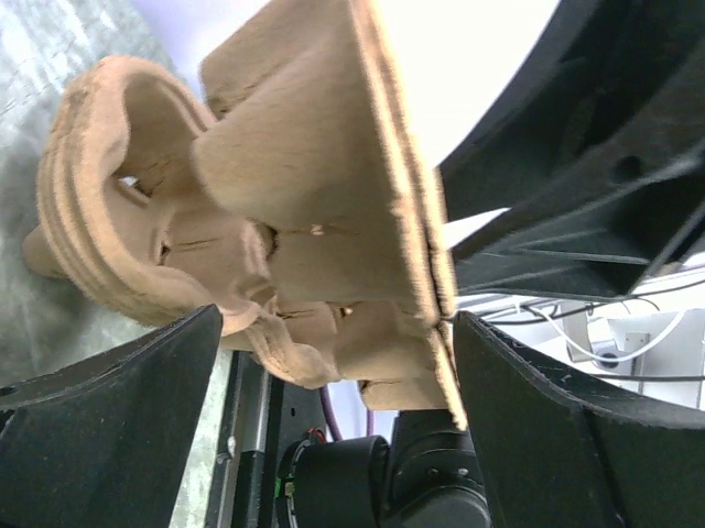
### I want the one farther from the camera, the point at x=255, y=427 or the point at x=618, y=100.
the point at x=255, y=427

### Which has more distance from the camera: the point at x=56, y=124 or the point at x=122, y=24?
the point at x=122, y=24

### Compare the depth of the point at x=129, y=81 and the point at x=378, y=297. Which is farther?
the point at x=129, y=81

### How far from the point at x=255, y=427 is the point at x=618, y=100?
250 millimetres

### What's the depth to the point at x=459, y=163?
164 millimetres

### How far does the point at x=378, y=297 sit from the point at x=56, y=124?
119 millimetres

